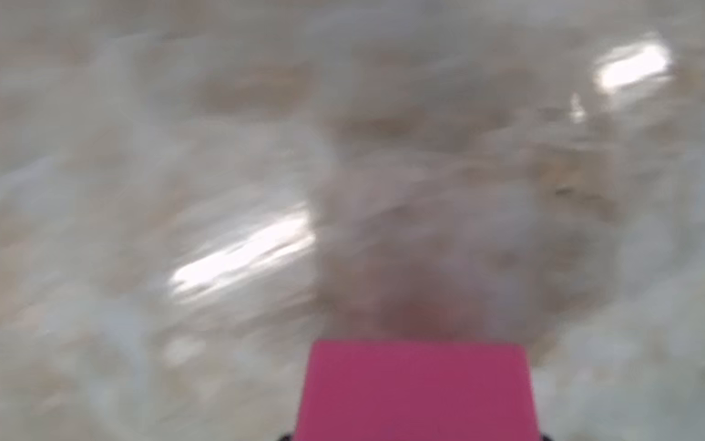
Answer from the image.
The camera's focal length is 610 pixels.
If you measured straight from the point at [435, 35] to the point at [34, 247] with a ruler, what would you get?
73 mm

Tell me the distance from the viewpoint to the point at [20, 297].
116 mm

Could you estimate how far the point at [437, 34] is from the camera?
82 mm

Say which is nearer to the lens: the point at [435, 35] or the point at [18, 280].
the point at [435, 35]

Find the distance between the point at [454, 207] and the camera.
97 mm

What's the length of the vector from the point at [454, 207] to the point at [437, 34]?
27 mm

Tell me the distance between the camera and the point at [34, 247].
110 mm

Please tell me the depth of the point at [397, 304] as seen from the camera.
109 mm

